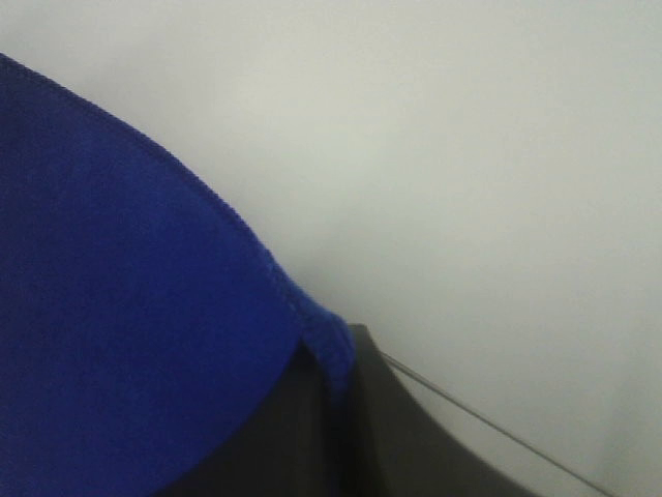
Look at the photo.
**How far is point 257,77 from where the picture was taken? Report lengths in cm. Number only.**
34.2

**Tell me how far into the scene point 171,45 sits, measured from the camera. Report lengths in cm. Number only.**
35.3

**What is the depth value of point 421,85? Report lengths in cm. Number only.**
34.5

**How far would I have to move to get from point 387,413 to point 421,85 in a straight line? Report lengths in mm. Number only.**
297

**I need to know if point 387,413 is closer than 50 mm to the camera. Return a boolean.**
false

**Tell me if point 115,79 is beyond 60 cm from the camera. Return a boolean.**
false

